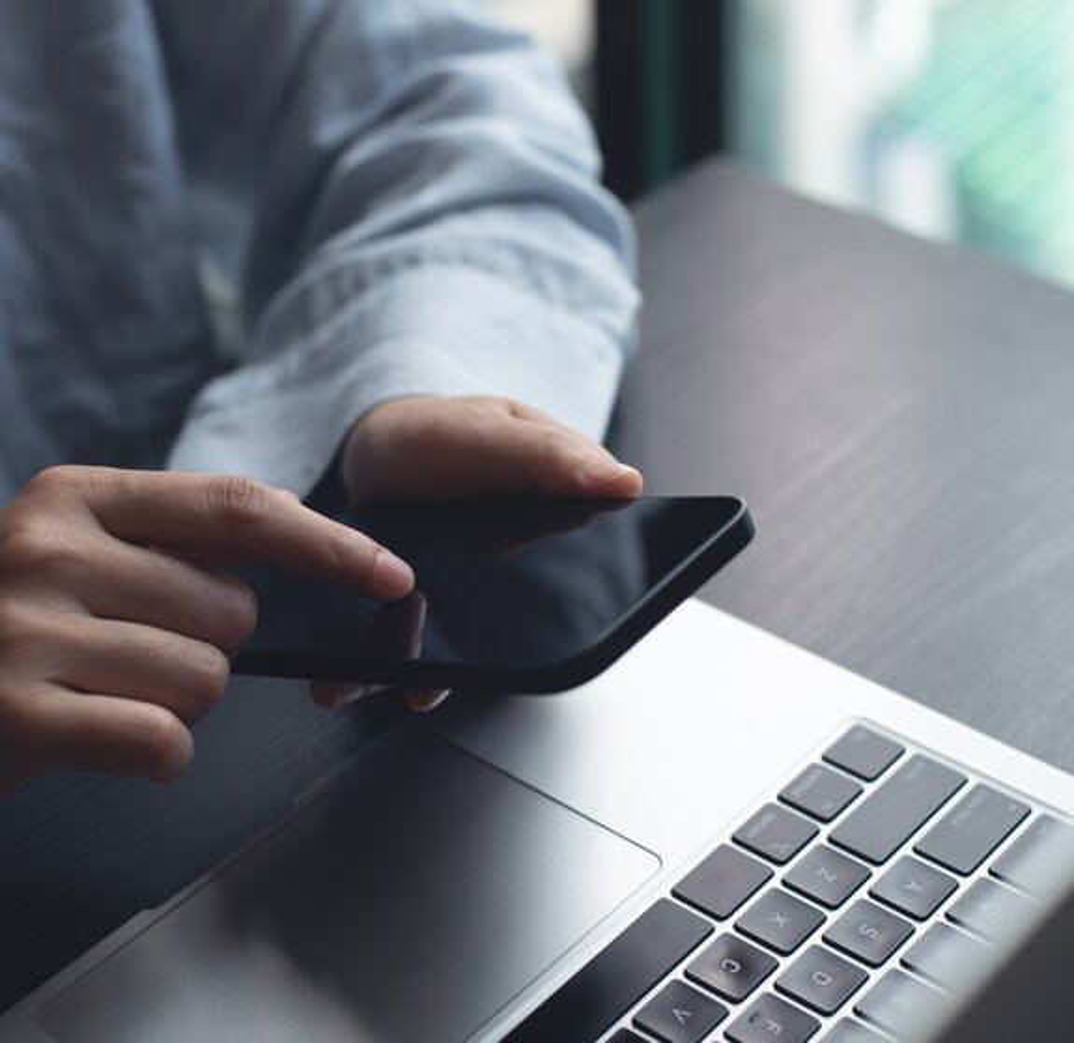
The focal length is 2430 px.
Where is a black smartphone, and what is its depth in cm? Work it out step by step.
Pixel: (499, 591)
Opposite edges: (241, 651), (749, 539)
Apparent span = sqrt((749 - 241)**2 + (651 - 539)**2) = 520 px
Actual span ~ 12.7 cm
Depth = focal length * actual span / apparent span = 2430 * 12.7 / 520 = 59.3 cm
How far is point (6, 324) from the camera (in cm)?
85.3
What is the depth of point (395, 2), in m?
0.85
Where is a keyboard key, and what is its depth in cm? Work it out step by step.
Pixel: (897, 810)
Opposite edges: (845, 849), (949, 769)
Apparent span = sqrt((949 - 845)**2 + (849 - 769)**2) = 131 px
Actual span ~ 3.2 cm
Depth = focal length * actual span / apparent span = 2430 * 3.2 / 131 = 59.4 cm
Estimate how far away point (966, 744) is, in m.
0.61
